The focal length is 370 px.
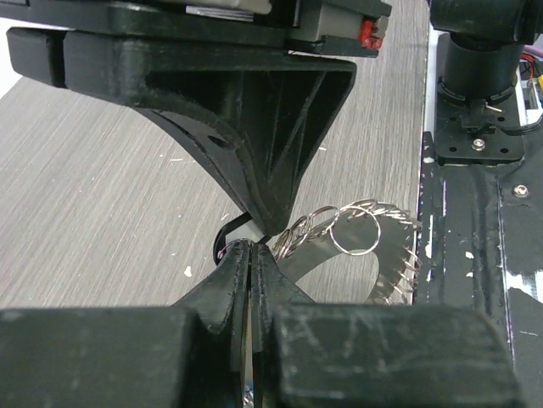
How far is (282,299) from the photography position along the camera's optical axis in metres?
0.087

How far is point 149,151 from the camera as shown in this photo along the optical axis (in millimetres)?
452

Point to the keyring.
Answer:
[396, 255]

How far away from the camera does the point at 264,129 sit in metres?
0.125

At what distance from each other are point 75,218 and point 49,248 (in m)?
0.043

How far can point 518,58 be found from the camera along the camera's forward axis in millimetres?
336

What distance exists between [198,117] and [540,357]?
0.267 metres

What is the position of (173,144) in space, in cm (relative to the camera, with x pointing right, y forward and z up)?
(-12.1, 44.9, 7.4)

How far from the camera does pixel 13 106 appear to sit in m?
0.607

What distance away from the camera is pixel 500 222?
0.976ft

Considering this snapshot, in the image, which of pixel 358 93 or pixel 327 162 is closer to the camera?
pixel 327 162

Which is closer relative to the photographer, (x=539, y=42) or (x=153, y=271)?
(x=153, y=271)

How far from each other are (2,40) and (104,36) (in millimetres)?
808

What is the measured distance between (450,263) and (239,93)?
252mm

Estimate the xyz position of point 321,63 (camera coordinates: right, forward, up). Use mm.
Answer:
(16, 115, 44)

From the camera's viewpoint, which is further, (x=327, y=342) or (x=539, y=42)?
(x=539, y=42)

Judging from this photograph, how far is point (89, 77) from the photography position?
0.071 m

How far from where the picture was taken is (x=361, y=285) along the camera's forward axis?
11.55 inches
